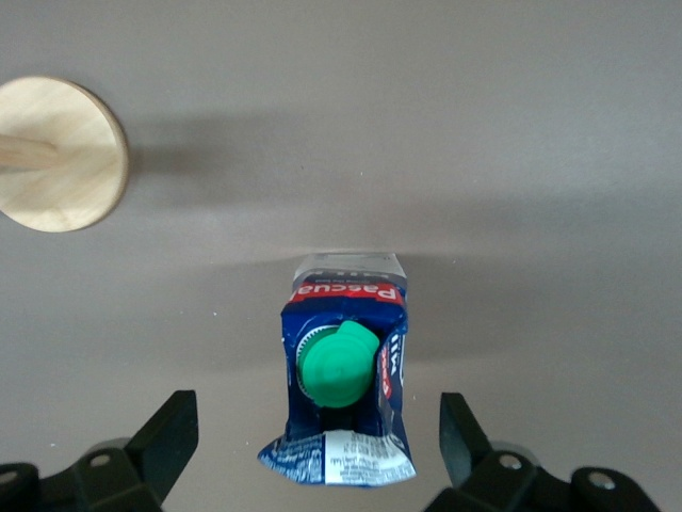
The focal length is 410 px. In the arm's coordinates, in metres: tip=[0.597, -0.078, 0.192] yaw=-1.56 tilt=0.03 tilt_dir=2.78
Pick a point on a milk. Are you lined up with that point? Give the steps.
Milk: at (343, 373)
Going straight down, the gripper lands at: (319, 409)
Offset right in the picture ≈ 0.010 m
Offset up in the picture ≈ 0.016 m
Picture right, in the arm's axes = (cos(yaw), sin(yaw)) = (cos(-1.56), sin(-1.56)) = (0.011, -1.000)
Picture up, in the arm's axes = (-sin(yaw), cos(yaw)) = (1.000, 0.011)
Move = offset right × picture right + offset up × picture up = 0.010 × (0.011, -1.000) + 0.016 × (1.000, 0.011) = (0.016, -0.010) m
Target = tip + move = (0.597, -0.078) + (0.016, -0.010) = (0.613, -0.088) m
Length of the move = √(0.016² + (-0.010)²) = 0.019 m
Lined up (within 0.02 m)? 0.019 < 0.02, so yes
